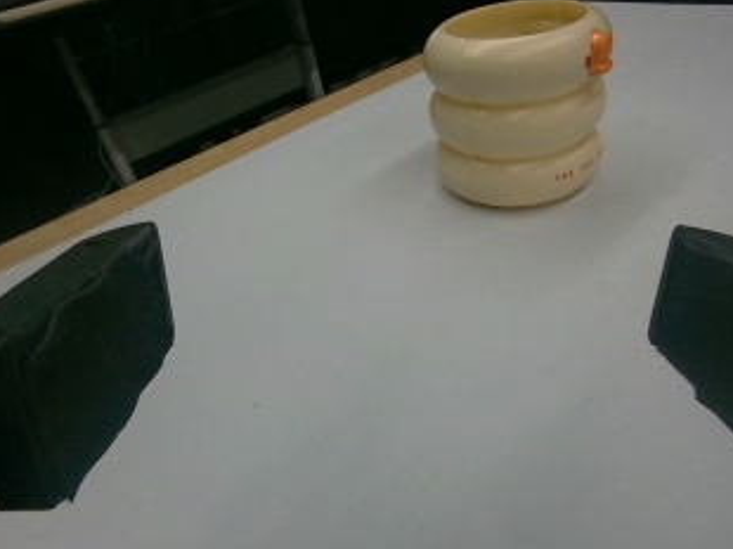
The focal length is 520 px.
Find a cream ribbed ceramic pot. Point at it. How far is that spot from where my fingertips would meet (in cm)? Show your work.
Where the fingertips would meet: pixel (422, 274), depth ~ 11.2 cm
Cream ribbed ceramic pot: pixel (516, 55), depth ~ 25.9 cm
Ahead = object depth - fingertip depth = 25.9 - 11.2 = 14.7 cm
Right of the fingertips ~ 6.1 cm
Down from the fingertips ~ -10.8 cm
Distance = sqrt(ahead**2 + right**2 + down**2) = sqrt(14.7**2 + 6.1**2 + (-10.8)**2) = 19.2 cm
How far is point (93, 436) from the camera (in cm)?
7.0
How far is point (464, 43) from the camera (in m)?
0.273
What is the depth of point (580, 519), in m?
0.171
